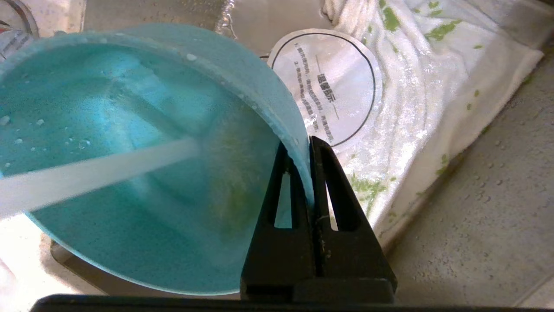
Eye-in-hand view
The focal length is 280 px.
Query: Figure out whether pixel (87, 101) or pixel (188, 175) is nearer the camera.
Result: pixel (87, 101)
Query: Estimate the true distance between pixel (188, 175) and pixel (181, 107). No need to be exact.
Result: 0.04 m
Query: depth check: pixel (181, 107) beyond pixel (52, 103)?
Result: yes
Query: What's the distance between pixel (159, 115) and pixel (52, 103)? No need to be exact.
Result: 0.05 m
Query: Report the point-to-point distance between pixel (87, 101) and pixel (178, 112). No need to be exact.
Result: 0.04 m
